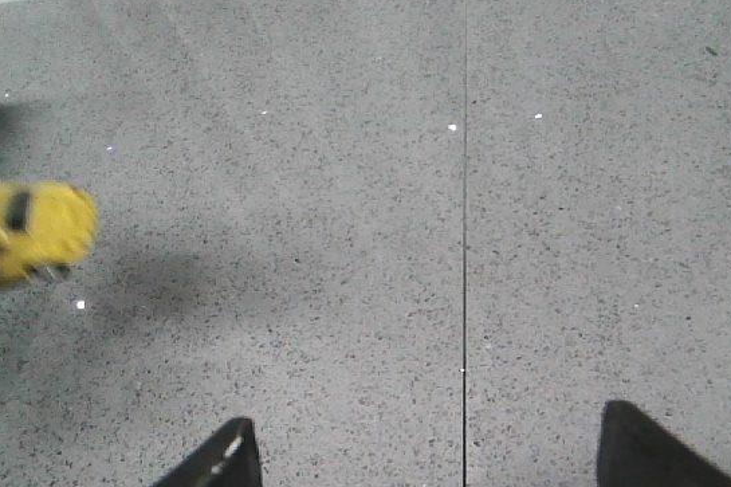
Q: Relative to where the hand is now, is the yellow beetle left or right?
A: left
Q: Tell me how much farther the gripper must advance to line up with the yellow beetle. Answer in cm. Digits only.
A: 20.7
